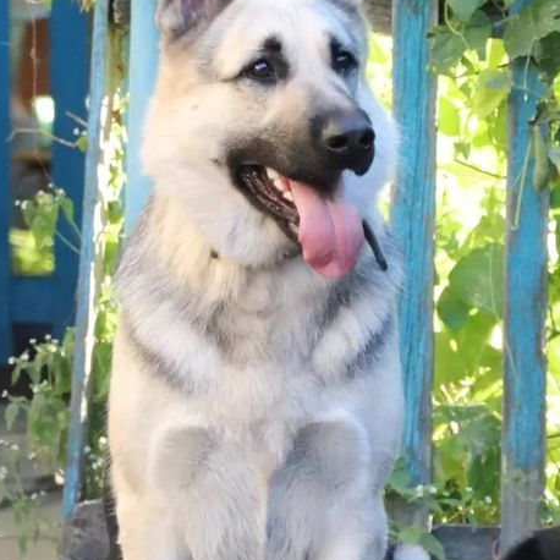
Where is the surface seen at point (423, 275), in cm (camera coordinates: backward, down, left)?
(-1018, -1, -33)

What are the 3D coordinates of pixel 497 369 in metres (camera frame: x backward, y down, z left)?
(-10.65, 0.21, -0.52)

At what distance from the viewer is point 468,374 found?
1064 cm

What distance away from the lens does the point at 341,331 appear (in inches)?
292

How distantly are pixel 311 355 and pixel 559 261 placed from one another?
308cm

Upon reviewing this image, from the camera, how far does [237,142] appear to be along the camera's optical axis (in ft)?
24.3

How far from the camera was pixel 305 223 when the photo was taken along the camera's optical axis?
7273 millimetres

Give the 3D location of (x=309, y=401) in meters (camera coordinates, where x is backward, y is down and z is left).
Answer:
(-7.24, 0.20, -0.05)

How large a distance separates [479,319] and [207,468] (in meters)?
3.37

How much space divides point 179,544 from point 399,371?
22.6 inches

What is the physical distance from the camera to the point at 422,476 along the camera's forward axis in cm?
1025

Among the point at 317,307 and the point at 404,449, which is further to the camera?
the point at 404,449

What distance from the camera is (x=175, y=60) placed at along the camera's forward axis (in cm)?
767

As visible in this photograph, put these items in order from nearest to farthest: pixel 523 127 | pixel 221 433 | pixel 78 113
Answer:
pixel 221 433
pixel 523 127
pixel 78 113

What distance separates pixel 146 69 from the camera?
10364 mm

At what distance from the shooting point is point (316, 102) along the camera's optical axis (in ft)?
23.8

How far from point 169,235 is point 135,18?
9.21 ft

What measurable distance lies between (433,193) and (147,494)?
9.88 ft

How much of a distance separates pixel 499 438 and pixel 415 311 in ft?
1.61

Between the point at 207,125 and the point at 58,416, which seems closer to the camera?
the point at 207,125

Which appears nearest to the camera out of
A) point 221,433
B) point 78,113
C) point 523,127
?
point 221,433

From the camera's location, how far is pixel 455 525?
1038 centimetres
